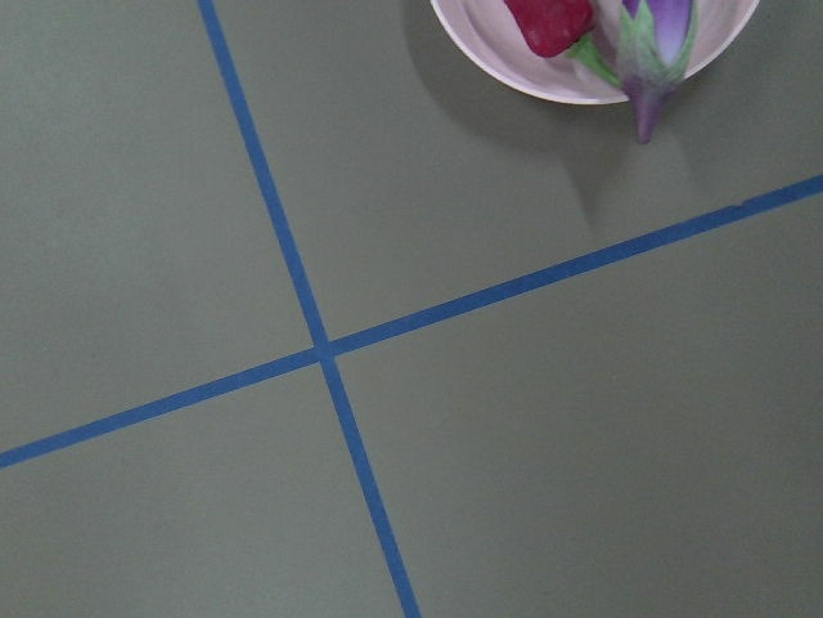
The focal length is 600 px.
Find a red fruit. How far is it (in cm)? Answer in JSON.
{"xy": [553, 25], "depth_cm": 33.2}
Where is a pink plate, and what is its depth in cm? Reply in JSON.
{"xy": [481, 26], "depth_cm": 36.2}
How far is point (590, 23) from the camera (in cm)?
33.5
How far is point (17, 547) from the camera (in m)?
0.403
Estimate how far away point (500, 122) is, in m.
0.370
